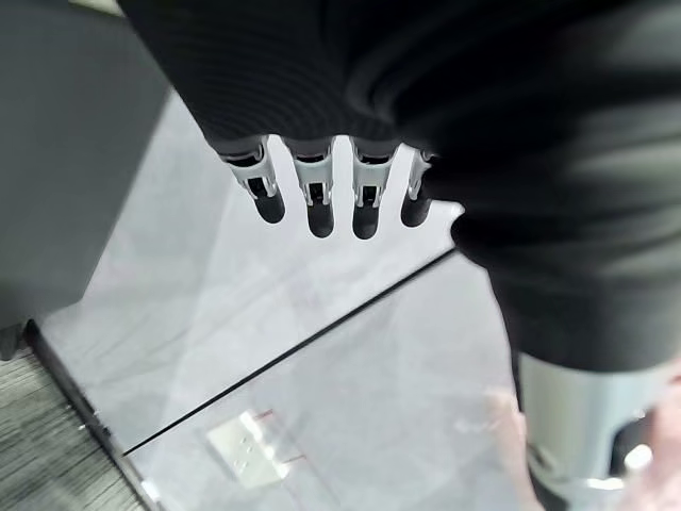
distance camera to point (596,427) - 7.7 cm.
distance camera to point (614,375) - 6.8 cm.
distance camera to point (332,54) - 6.2 cm.
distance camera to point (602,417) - 7.5 cm.
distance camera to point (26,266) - 36.5 cm.
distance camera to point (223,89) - 7.6 cm.
